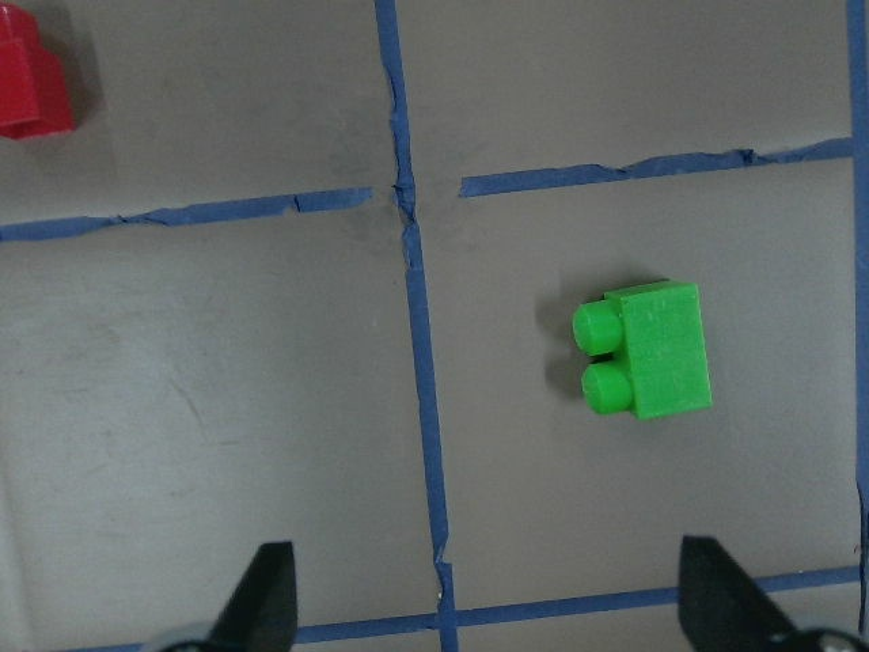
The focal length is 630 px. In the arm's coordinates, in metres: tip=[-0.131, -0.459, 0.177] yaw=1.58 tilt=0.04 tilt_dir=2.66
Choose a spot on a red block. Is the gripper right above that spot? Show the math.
Red block: at (34, 98)
Going straight down, the gripper lands at: (453, 407)
Error right in the image ≈ -0.191 m
Error up in the image ≈ 0.158 m
Image right, in the arm's axes = (cos(yaw), sin(yaw)) = (cos(1.58), sin(1.58)) = (-0.009, 1.000)
Image up, in the arm's axes = (-sin(yaw), cos(yaw)) = (-1.000, -0.009)
Move = error right · image right + error up · image up = -0.191 · (-0.009, 1.000) + 0.158 · (-1.000, -0.009) = (-0.156, -0.192) m
New position = tip + move = (-0.131, -0.459) + (-0.156, -0.192) = (-0.287, -0.651) m
Distance to move = √((-0.156)² + (-0.192)²) = 0.247 m
Lined up (within 0.02 m)? 0.247 ≥ 0.02, so no
